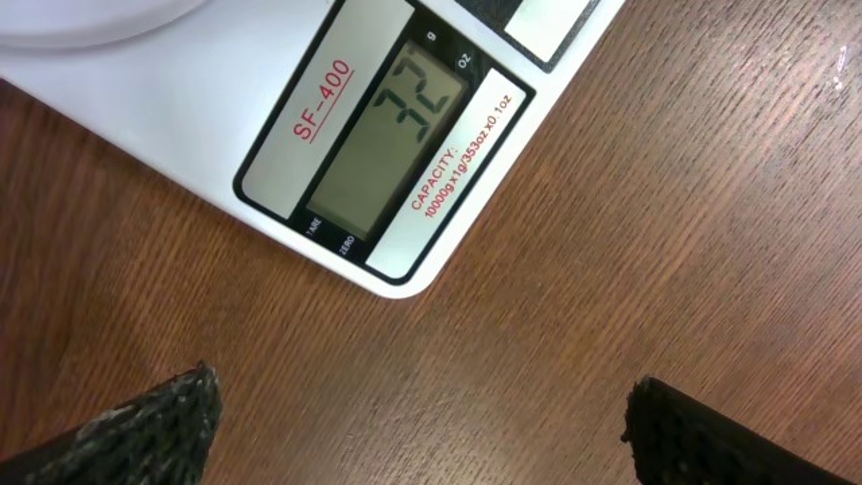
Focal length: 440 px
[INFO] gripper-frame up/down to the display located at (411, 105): up 54 millimeters
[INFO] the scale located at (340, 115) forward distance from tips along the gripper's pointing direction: 47 millimeters
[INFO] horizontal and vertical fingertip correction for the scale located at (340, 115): left 23 millimeters; up 52 millimeters
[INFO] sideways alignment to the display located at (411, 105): left 5 millimeters
